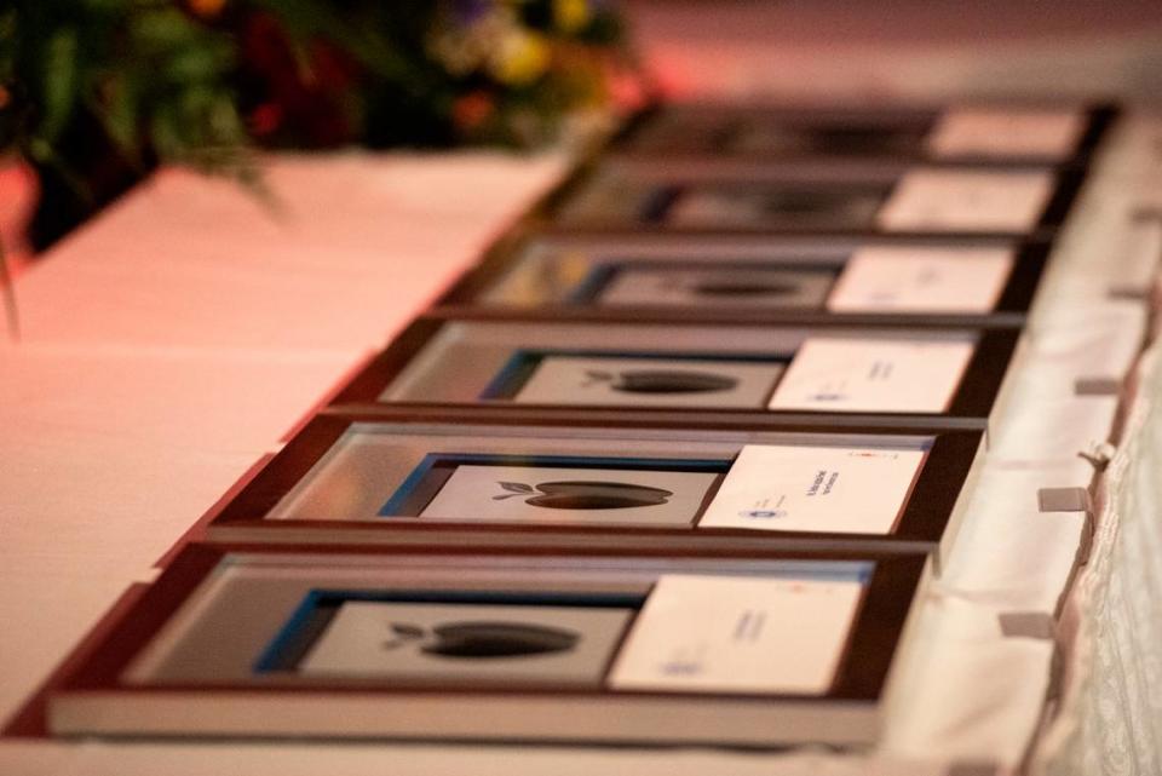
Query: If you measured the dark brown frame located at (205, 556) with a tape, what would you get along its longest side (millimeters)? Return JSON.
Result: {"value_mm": 354}
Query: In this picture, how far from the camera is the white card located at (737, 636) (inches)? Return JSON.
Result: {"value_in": 48.1}
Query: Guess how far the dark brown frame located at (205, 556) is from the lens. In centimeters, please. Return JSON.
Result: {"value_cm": 132.8}
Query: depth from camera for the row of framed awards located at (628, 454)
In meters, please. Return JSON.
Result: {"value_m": 1.450}
